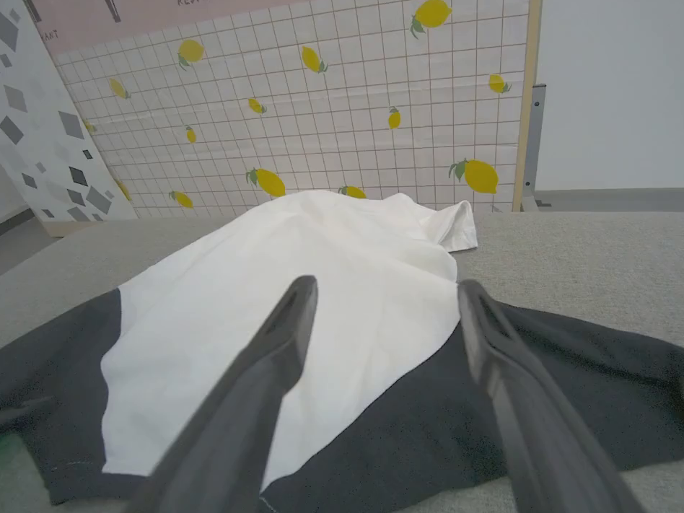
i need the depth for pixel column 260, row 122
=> Its depth is about 948 millimetres.
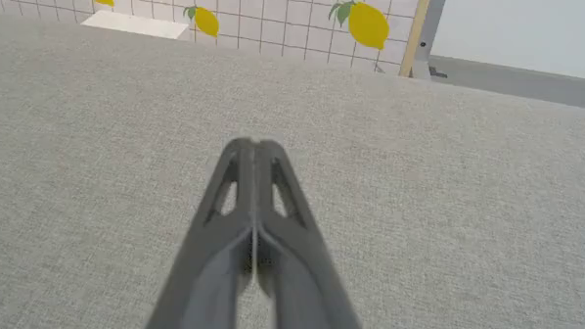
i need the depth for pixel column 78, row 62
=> Its depth is about 416 millimetres.
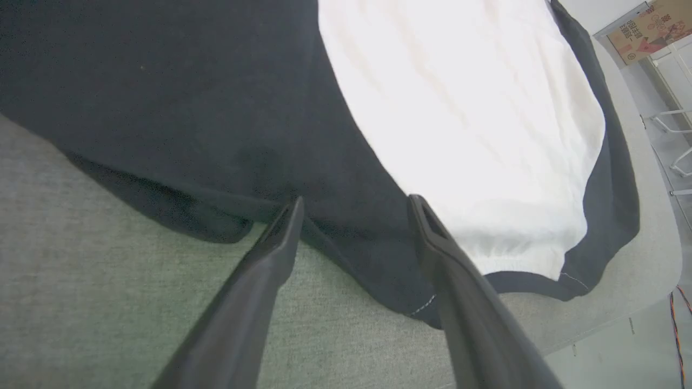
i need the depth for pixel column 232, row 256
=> Its depth is about 110 millimetres.
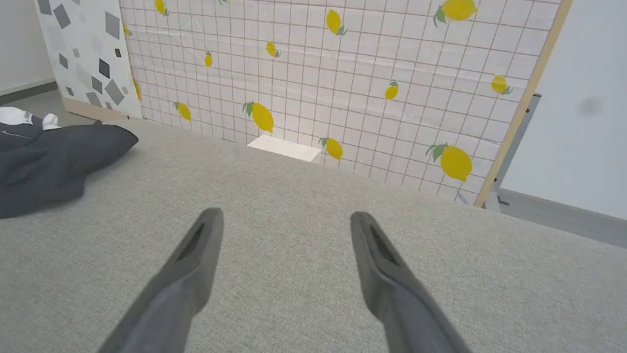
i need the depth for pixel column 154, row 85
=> Its depth is about 1163 millimetres.
